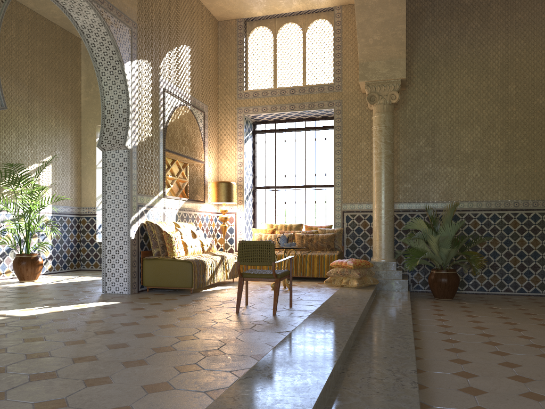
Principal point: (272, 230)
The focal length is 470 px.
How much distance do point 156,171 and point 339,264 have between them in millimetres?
4960

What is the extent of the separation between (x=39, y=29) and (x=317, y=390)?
14.8 meters

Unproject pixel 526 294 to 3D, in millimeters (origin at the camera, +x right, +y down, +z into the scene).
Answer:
(6739, 1683, 12523)

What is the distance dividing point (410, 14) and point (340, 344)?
11.1m

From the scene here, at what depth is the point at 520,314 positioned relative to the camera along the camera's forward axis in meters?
9.76

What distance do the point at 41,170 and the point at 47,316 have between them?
21.4ft

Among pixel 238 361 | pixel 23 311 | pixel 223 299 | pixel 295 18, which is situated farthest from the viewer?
pixel 295 18

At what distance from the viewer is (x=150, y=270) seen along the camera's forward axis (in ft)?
33.9

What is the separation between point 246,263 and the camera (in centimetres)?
785

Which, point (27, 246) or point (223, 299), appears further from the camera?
point (27, 246)

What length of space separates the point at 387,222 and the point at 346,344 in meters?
7.39

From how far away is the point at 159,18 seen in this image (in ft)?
37.1

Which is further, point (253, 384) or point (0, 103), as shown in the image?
point (0, 103)

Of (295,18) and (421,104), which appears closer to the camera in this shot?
(421,104)

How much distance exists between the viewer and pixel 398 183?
44.0ft

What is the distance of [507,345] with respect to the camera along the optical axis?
7097 mm

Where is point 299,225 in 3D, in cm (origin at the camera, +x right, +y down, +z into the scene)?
(80, -17, 1400)

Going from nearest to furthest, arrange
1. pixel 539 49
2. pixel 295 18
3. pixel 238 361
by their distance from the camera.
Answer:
pixel 238 361 < pixel 539 49 < pixel 295 18

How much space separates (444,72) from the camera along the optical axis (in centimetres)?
1308

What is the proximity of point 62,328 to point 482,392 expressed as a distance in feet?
17.8

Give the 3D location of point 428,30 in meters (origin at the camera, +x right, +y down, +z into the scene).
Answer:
(4.37, -5.60, 13.19)

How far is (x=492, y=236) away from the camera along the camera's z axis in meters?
12.8

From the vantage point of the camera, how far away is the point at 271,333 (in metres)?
6.27
